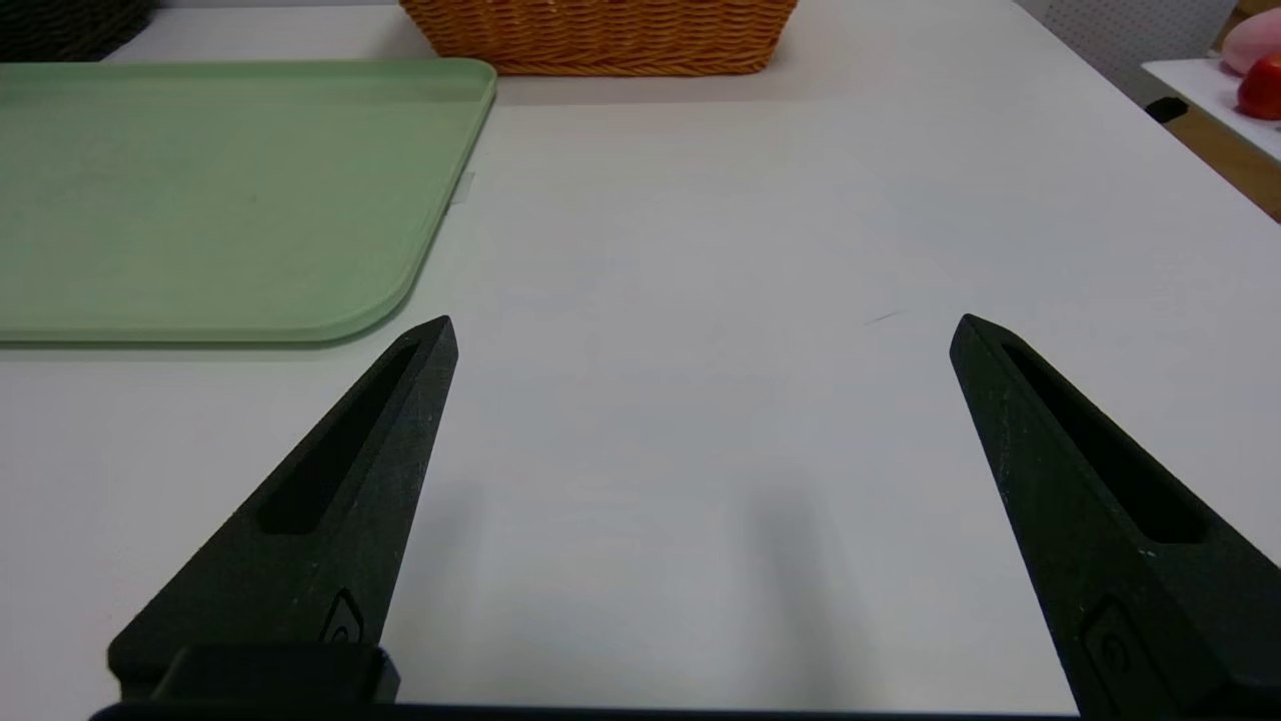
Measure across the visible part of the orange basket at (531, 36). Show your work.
Physical size ~ 22.7 cm
Edge pixels: (427, 38), (778, 38)
Size in the image = 778 - 427 = 351 px
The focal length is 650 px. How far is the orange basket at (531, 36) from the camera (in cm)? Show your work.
Depth = focal length * physical size / size in the image = 650 * 22.7 / 351 = 42.0 cm
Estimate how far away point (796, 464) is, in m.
0.22
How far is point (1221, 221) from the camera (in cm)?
31.4
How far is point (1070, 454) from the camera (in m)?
0.09
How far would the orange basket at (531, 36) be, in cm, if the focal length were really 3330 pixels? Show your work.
Depth = focal length * physical size / size in the image = 3330 * 22.7 / 351 = 215.4 cm
